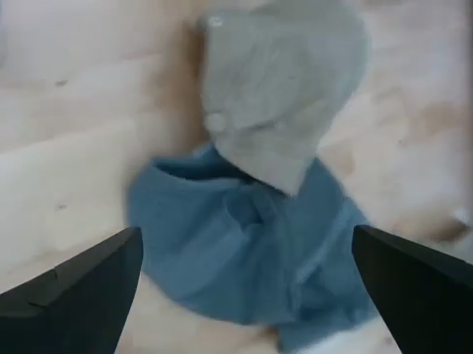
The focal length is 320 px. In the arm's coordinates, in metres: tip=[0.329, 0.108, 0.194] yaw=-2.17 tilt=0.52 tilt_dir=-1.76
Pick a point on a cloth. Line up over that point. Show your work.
Cloth: pixel (287, 49)
Spot straight below the gripper: (122, 171)
Gap right in the image ≈ 0.128 m
Gap up in the image ≈ 0.105 m
Image right, in the arm's axes = (cos(yaw), sin(yaw)) = (cos(-2.17), sin(-2.17)) = (-0.564, -0.826)
Image up, in the arm's axes = (-sin(yaw), cos(yaw)) = (0.826, -0.564)
Move = gap right × image right + gap up × image up = 0.128 × (-0.564, -0.826) + 0.105 × (0.826, -0.564) = (0.015, -0.165) m
New position = tip + move = (0.329, 0.108) + (0.015, -0.165) = (0.344, -0.057) m
Length of the move = √(0.015² + (-0.165)²) = 0.166 m
Lined up before moving (within 0.02 m)? 0.166 ≥ 0.02, so no
